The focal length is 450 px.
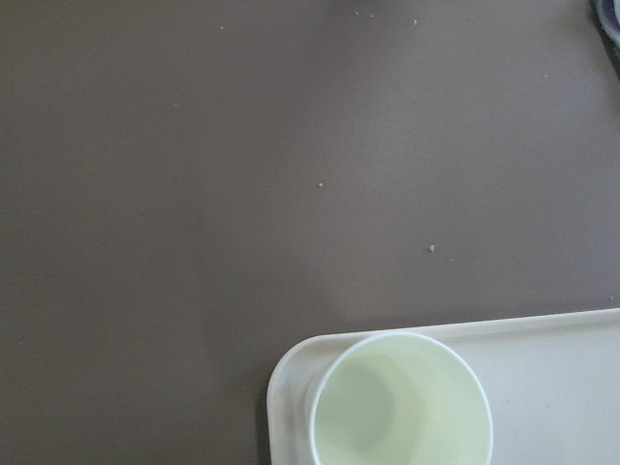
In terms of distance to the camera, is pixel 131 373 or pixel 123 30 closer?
pixel 131 373

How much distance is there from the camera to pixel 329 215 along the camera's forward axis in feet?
0.950

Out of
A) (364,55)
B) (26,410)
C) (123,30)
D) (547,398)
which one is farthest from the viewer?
(364,55)

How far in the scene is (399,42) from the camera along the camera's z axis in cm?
33.6

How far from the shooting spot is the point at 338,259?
0.928ft

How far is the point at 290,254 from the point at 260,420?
0.097m

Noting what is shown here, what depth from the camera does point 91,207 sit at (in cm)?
26.6

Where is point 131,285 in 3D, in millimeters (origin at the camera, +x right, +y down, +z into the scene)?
(-103, 29, 258)

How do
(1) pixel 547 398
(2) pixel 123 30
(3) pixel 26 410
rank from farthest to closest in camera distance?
(2) pixel 123 30
(1) pixel 547 398
(3) pixel 26 410

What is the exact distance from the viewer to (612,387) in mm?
289

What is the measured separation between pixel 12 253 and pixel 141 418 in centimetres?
11.8

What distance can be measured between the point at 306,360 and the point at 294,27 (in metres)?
0.231

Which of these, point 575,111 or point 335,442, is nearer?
point 335,442

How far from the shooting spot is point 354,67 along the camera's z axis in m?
0.323

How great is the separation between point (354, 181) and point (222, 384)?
15.0 cm

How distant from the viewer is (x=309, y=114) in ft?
1.007

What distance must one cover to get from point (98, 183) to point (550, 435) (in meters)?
0.314

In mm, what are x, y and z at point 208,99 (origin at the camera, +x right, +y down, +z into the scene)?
(-67, -90, 297)

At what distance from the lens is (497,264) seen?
0.985 feet

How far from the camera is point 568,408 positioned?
11.04 inches

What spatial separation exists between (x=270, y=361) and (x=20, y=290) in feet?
0.473

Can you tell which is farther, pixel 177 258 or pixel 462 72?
pixel 462 72

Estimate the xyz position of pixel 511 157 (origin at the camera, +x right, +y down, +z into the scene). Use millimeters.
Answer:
(145, -56, 325)
